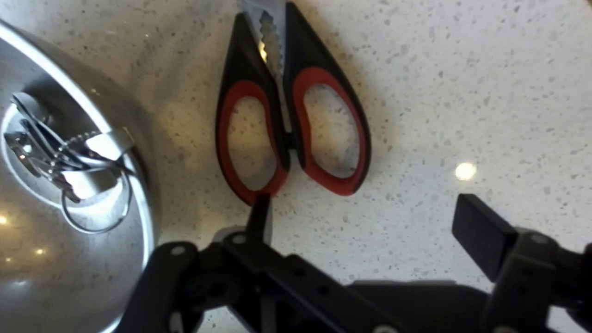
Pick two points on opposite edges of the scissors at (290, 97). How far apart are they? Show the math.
Real span ≈ 7.8 cm
Edge pixels: (217, 106), (354, 91)
Apparent span = √((354 − 217)² + (106 − 91)²) = 138 px
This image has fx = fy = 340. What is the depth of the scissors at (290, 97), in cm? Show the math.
Depth = focal length × real span ÷ apparent span = 340 × 7.8 ÷ 138 = 19.2 cm
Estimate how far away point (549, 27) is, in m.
0.175
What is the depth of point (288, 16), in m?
0.176
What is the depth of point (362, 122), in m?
0.190
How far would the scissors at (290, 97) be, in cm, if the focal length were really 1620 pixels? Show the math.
Depth = focal length × real span ÷ apparent span = 1620 × 7.8 ÷ 138 = 91.6 cm
